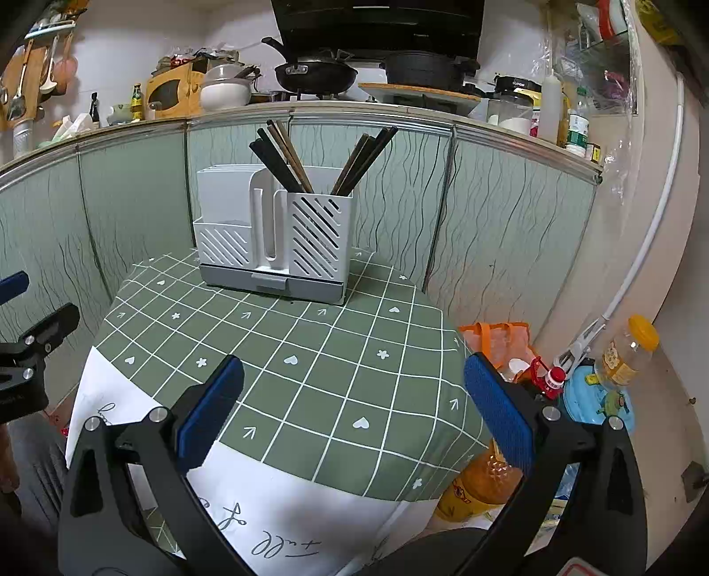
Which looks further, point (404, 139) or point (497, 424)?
point (404, 139)

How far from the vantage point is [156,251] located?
80.3 centimetres

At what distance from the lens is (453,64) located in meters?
0.638

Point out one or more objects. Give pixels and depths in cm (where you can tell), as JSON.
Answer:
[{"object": "orange bag", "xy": [500, 335], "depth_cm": 65.7}, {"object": "chopsticks", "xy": [282, 154]}]

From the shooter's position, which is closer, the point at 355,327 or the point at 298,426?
the point at 298,426

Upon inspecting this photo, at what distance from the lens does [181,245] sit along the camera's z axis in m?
0.926

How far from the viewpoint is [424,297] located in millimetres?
442

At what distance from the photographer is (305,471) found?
0.630ft

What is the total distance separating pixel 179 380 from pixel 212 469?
11.7 centimetres

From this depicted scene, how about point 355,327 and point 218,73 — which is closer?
point 355,327

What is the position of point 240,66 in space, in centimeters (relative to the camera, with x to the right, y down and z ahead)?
(-39.4, -76.5, 67.4)

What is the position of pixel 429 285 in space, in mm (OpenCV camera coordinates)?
(228, 7, 778)

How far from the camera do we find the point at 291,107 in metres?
0.648

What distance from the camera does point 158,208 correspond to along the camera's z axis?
0.764 m

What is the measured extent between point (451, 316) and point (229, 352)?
2.235 ft

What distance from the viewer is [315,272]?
378 mm

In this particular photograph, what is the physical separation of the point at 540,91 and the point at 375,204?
75.6cm

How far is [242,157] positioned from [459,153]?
646mm
